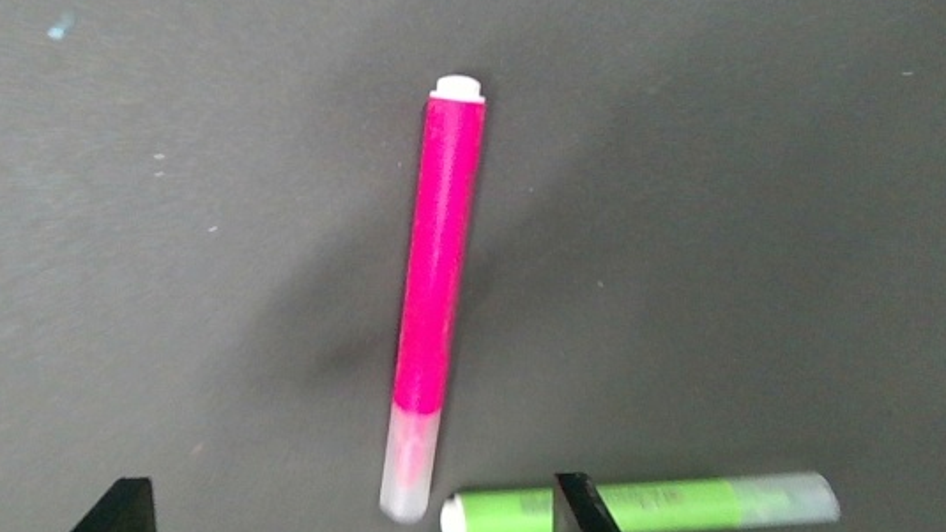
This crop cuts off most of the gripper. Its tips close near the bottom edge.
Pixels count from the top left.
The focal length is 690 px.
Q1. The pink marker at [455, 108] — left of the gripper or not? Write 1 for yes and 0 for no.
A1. 0

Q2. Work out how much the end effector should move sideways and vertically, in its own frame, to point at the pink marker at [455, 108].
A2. right by 25 mm and up by 102 mm

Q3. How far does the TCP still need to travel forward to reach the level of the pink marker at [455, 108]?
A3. 31 mm

